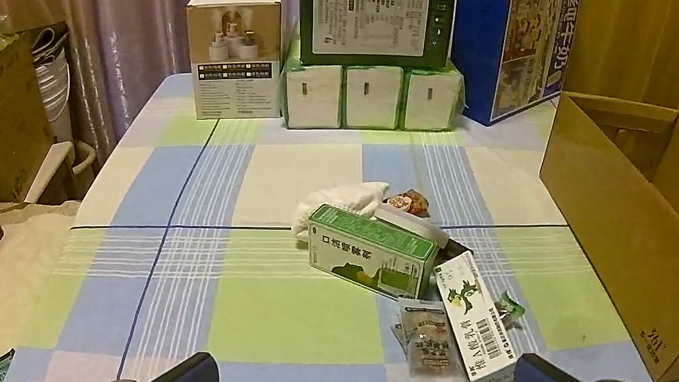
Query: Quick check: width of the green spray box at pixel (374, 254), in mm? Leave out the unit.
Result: 62
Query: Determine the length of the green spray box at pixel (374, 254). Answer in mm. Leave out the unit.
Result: 115
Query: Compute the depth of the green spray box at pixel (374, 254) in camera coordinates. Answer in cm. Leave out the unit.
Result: 39.1
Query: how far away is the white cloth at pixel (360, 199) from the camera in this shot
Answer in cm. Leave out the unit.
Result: 44.5
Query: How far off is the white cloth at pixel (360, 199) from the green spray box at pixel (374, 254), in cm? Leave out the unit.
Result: 7.6
